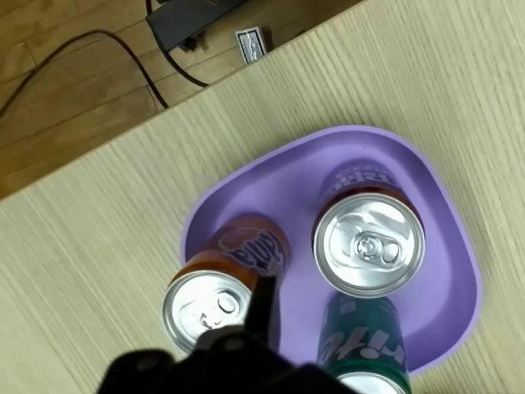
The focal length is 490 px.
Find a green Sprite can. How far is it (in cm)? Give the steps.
Pixel: (361, 345)
Edge pixels: (317, 356), (403, 343)
Apparent span = sqrt((403 - 317)^2 + (356 - 343)^2) = 87 px
Actual span ≈ 5.3 cm
Distance from the camera = focal length * actual span / apparent span = 490 * 5.3 / 87 = 29.9 cm
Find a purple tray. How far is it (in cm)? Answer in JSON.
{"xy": [271, 189], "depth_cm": 34.2}
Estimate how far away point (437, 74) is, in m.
0.315
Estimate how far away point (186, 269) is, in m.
0.254
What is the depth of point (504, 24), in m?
0.304
